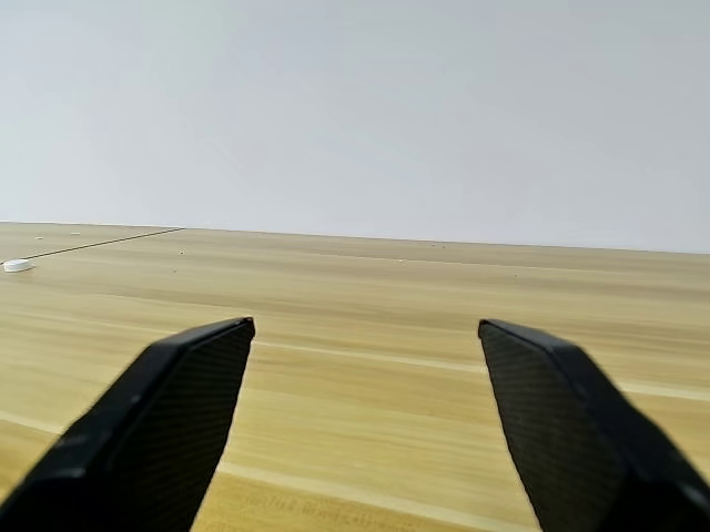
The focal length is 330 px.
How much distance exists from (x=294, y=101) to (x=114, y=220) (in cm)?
45.7

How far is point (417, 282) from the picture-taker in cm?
40.5

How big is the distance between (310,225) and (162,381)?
57.1 centimetres

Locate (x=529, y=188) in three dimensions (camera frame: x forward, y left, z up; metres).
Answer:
(0.515, -0.259, 0.154)

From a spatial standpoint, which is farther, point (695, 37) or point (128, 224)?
point (128, 224)

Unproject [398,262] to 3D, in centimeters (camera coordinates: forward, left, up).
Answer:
(47.7, -5.5, 3.9)

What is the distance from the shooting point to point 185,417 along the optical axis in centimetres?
6.6

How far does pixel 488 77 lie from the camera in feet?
1.547

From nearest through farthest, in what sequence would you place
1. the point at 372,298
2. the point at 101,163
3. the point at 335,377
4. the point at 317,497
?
the point at 317,497 → the point at 335,377 → the point at 372,298 → the point at 101,163

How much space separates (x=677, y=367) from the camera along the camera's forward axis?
244mm

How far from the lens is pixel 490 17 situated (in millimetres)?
447

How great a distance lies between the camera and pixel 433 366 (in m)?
0.242

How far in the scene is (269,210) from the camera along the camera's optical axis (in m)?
0.612

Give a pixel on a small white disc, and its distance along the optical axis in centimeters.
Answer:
(17, 266), 43.8 centimeters

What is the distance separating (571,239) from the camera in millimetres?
532

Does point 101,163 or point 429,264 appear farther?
point 101,163

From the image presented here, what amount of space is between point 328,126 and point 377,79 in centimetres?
9.9

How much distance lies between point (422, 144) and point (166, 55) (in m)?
0.438
